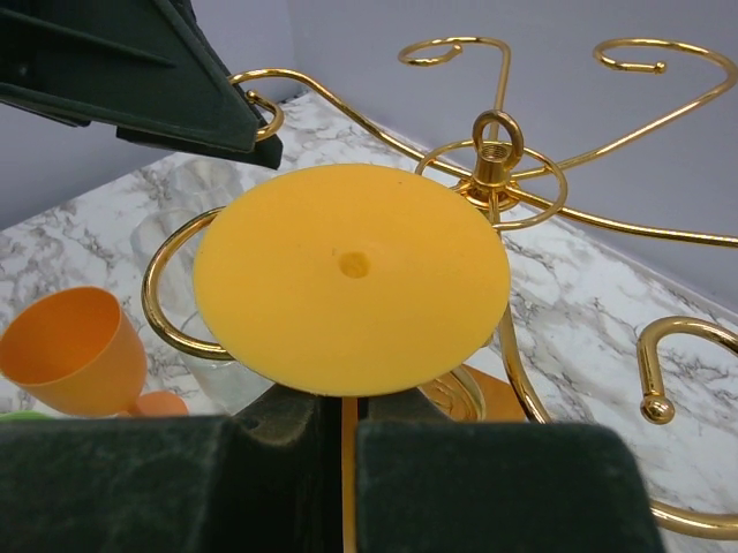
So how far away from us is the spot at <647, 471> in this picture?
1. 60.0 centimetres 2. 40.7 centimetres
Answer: 2
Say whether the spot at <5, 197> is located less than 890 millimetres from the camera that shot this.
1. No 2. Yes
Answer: 2
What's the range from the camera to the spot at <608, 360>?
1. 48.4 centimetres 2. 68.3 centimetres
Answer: 1
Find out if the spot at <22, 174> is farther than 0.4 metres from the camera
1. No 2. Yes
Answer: 2
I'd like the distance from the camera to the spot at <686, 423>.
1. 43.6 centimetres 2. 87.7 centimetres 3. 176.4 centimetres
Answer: 1
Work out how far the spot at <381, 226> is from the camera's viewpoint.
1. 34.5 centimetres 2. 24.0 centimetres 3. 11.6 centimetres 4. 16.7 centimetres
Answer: 3
